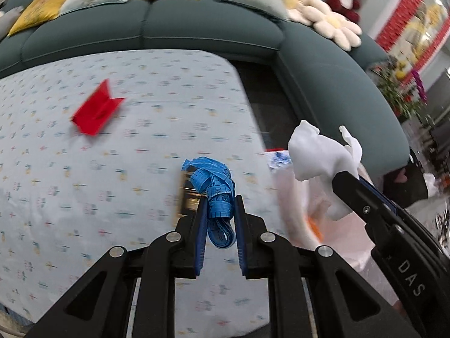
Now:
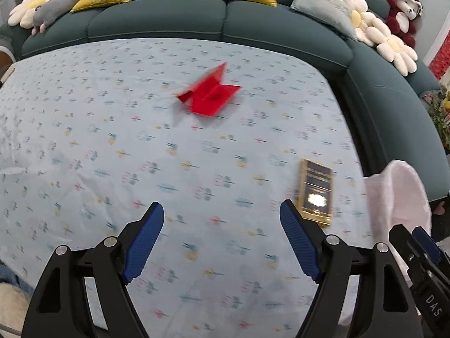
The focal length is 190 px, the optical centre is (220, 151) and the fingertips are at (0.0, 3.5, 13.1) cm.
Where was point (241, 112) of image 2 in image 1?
[125, 124]
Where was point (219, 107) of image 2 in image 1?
[102, 123]
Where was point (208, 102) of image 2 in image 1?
[95, 121]
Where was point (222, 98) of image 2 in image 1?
[107, 114]
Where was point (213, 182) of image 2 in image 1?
[97, 198]
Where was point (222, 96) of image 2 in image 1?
[108, 111]
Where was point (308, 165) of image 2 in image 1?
[186, 168]
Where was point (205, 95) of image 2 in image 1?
[95, 113]
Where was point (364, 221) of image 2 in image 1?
[271, 219]
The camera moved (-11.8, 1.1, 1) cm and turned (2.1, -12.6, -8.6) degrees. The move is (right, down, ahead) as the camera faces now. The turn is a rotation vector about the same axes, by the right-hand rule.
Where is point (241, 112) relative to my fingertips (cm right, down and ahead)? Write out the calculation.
Match in image 1: (125, 124)
Lens distortion: too large to triangulate
Depth ≈ 30.3 cm
Right of the camera = (x - centre x) × depth / focal length = (241 - 220) × 30.3 / 190 = 3.3 cm
Down from the camera = (y - centre y) × depth / focal length = (112 - 151) × 30.3 / 190 = -6.2 cm
From the fingertips = (right, down, depth) - fingertips = (3.3, -6.2, 30.3) - (0.0, 3.5, 13.1) = (3.3, -9.7, 17.2) cm
Between the fingers? no
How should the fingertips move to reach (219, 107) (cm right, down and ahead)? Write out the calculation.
Match in image 1: (102, 123)
Lens distortion: too large to triangulate
Depth ≈ 28.2 cm
Right of the camera ≈ -0.2 cm
Down from the camera ≈ -6.8 cm
From the fingertips = (right, down, depth) - fingertips = (-0.2, -6.8, 28.2) - (0.0, 3.5, 13.1) = (-0.2, -10.3, 15.1) cm
Between the fingers? no
